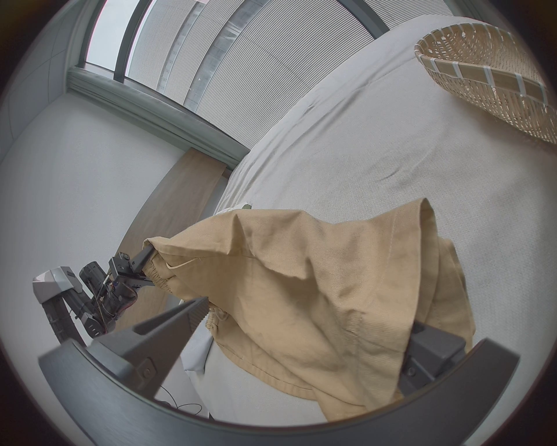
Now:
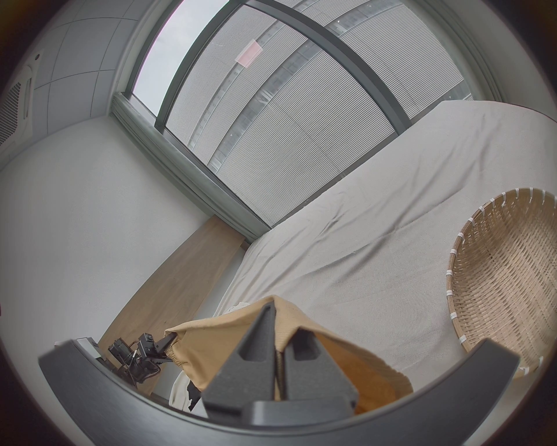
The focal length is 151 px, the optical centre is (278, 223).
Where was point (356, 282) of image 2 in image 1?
[334, 129]
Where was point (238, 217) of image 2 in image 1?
[215, 143]
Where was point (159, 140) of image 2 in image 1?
[120, 89]
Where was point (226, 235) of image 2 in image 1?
[206, 164]
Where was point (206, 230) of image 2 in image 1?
[184, 164]
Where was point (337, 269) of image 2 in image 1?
[313, 131]
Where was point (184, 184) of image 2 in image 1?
[154, 124]
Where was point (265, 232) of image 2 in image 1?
[245, 154]
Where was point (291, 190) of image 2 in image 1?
[267, 103]
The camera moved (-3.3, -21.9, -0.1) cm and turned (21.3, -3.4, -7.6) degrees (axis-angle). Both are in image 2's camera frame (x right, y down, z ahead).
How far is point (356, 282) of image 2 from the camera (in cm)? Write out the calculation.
In image 1: (334, 129)
Lens distortion: too large to triangulate
Estimated depth: about 33.5 cm
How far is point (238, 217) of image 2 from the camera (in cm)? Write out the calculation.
In image 1: (215, 143)
Lens distortion: too large to triangulate
Estimated depth: about 134.0 cm
